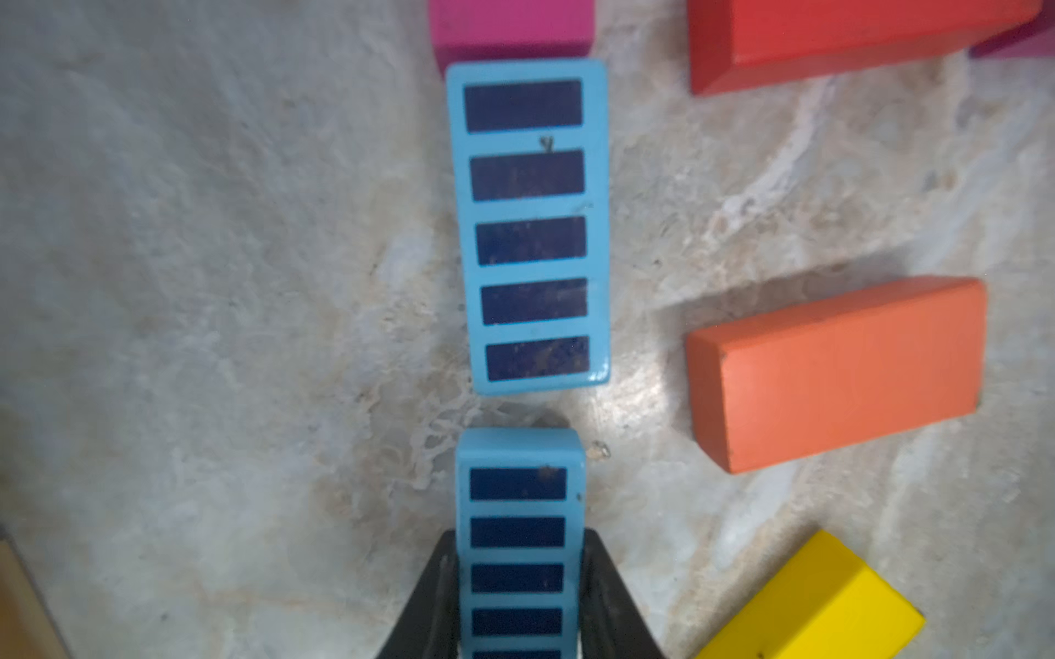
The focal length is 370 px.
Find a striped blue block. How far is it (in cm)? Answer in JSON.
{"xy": [529, 111], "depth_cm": 6.7}
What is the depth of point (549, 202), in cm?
7.0
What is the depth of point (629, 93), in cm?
8.0
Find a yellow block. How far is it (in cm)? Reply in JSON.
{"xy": [826, 612], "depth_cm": 9.5}
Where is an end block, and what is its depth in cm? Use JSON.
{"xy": [478, 31], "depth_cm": 6.3}
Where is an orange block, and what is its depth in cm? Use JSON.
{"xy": [811, 378], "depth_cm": 8.0}
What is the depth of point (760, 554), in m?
0.107
